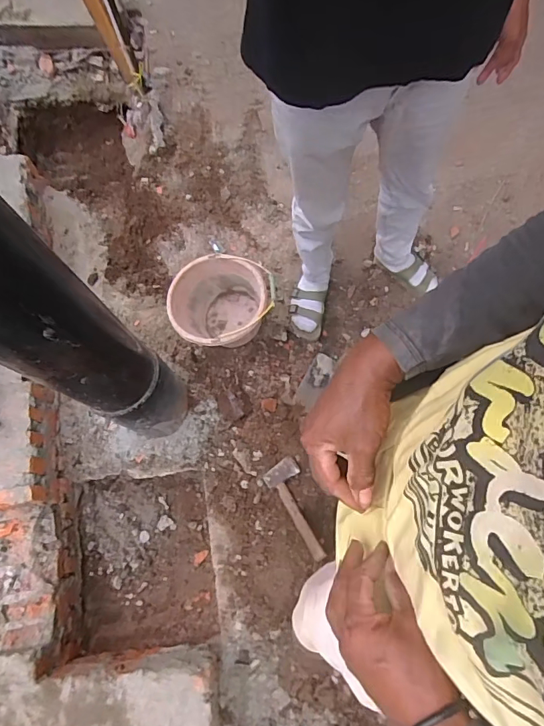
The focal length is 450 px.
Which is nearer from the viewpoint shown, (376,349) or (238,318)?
(376,349)

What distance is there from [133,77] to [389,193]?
3.768ft

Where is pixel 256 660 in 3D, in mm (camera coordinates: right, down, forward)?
(-40, 754, 1125)

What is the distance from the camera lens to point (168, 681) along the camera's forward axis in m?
0.975

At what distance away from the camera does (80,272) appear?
146.1 centimetres

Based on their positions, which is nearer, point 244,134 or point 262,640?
point 262,640

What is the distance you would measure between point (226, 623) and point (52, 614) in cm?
44.1

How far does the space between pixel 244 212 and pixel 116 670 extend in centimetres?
135.9

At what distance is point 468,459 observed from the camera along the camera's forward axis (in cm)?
24.9

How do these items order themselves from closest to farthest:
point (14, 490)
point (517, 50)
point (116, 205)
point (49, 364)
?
point (49, 364) < point (517, 50) < point (14, 490) < point (116, 205)

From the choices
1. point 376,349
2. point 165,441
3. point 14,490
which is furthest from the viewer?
point 165,441

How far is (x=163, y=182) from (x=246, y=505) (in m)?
1.105

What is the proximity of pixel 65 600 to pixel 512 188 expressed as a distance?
1865mm

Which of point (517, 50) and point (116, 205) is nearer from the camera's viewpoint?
point (517, 50)

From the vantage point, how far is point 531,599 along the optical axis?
0.182m

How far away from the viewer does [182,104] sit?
1675mm

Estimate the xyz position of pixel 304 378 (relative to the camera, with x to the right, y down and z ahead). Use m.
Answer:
(0.094, 0.044, 1.293)

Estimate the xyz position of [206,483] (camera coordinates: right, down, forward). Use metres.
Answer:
(-0.191, 0.353, 1.299)

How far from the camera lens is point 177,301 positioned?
126.9 centimetres

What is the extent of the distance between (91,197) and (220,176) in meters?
0.443

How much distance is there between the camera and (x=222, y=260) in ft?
4.095

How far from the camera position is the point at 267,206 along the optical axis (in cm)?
155.8

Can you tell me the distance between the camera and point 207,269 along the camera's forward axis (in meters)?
1.267
